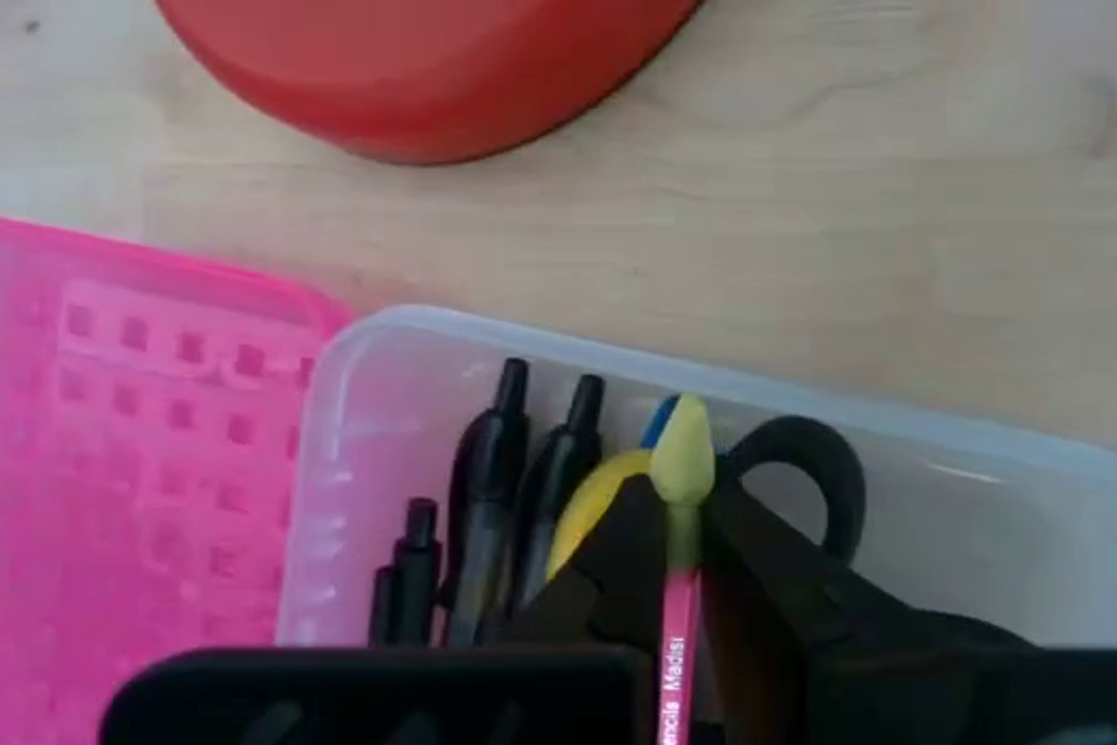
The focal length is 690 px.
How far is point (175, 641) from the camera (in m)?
0.196
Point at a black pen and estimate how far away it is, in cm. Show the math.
Position in the image: (567, 460)
Edges: (512, 577), (602, 382)
Span in the image = √((602 − 512)² + (577 − 382)²) = 215 px
Actual span ≈ 4.1 cm
Distance = focal length × actual span ÷ span in the image = 690 × 4.1 ÷ 215 = 13.2 cm
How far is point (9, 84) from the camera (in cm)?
23.9
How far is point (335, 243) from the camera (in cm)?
17.9
